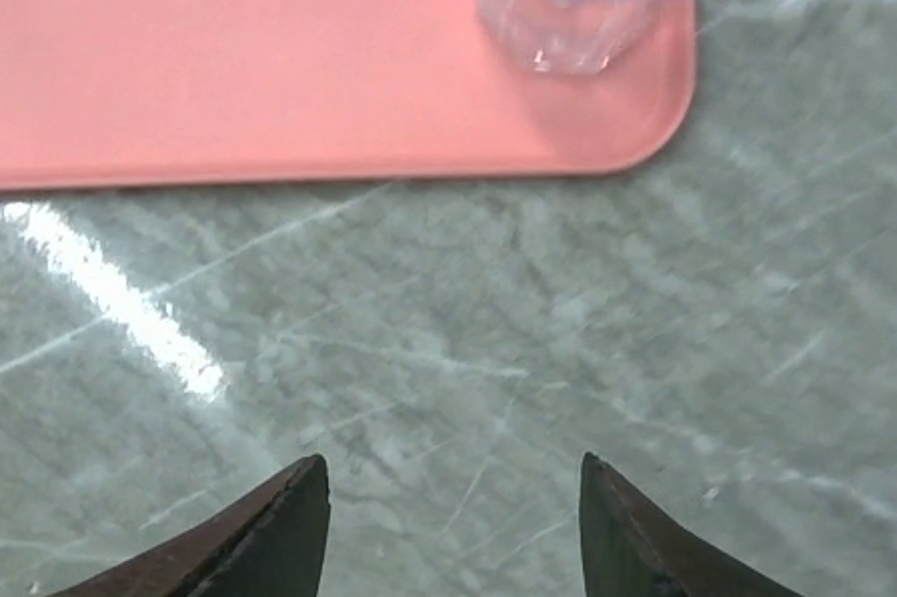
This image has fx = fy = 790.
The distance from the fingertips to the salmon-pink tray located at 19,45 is 10 in.
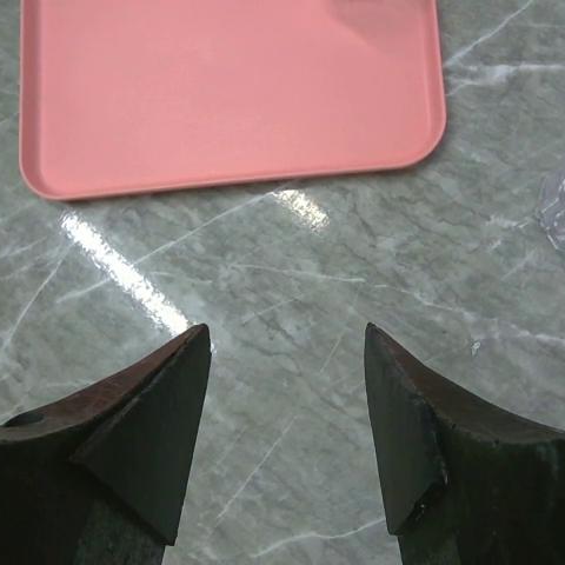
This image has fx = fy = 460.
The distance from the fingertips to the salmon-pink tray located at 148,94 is 11 in.
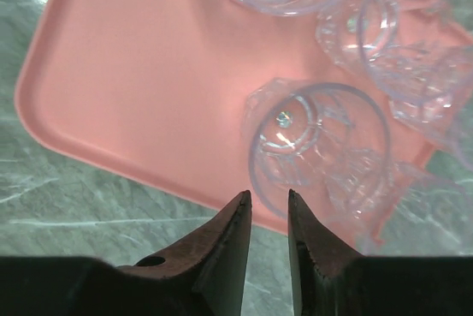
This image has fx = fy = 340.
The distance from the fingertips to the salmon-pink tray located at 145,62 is 6 in.
